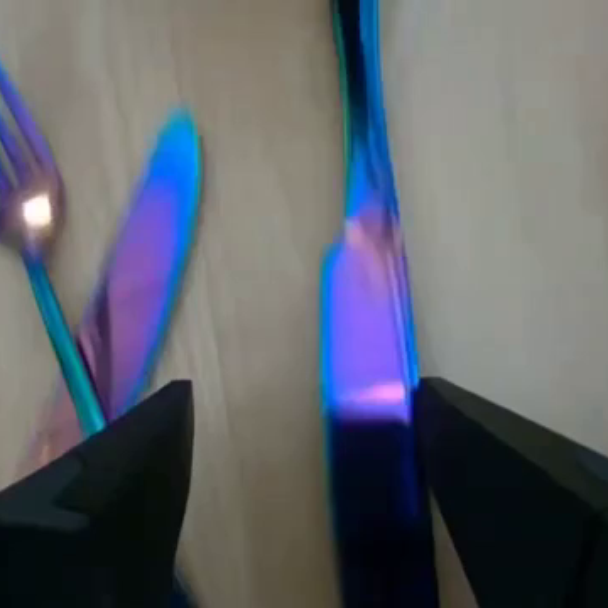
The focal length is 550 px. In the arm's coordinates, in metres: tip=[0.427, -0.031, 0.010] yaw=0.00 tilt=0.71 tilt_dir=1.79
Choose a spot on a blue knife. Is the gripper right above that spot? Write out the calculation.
Blue knife: at (367, 304)
Spot straight below the gripper: (314, 410)
Error right in the picture: about 0.013 m
Error up in the picture: about 0.023 m
Picture right, in the arm's axes = (cos(yaw), sin(yaw)) = (cos(0.00), sin(0.00)) = (1.000, 0.000)
Picture up, in the arm's axes = (-sin(yaw), cos(yaw)) = (0.000, 1.000)
Move = error right * picture right + error up * picture up = 0.013 * (1.000, 0.000) + 0.023 * (0.000, 1.000) = (0.013, 0.023) m
Goal = tip + move = (0.427, -0.031) + (0.013, 0.023) = (0.440, -0.008) m
Distance to move = sqrt(0.013^2 + 0.023^2) = 0.026 m
Lined up (within 0.02 m)? 0.026 >= 0.02, so no
